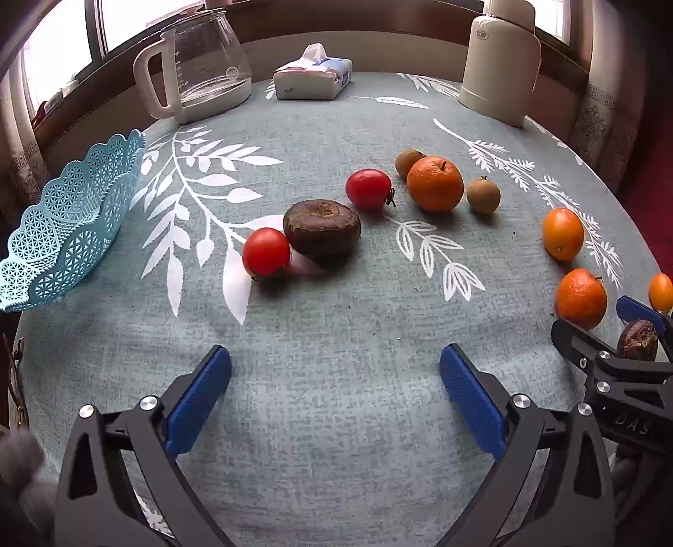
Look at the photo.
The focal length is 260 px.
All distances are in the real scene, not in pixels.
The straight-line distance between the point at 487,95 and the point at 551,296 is 34.8 cm.
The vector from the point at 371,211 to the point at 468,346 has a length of 10.4 cm.
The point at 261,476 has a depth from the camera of 7.9 cm.
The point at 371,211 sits 16.8 cm from the camera.
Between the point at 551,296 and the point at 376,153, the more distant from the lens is the point at 376,153.
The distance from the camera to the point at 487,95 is 27.9 cm.
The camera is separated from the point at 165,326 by 12.0 cm.
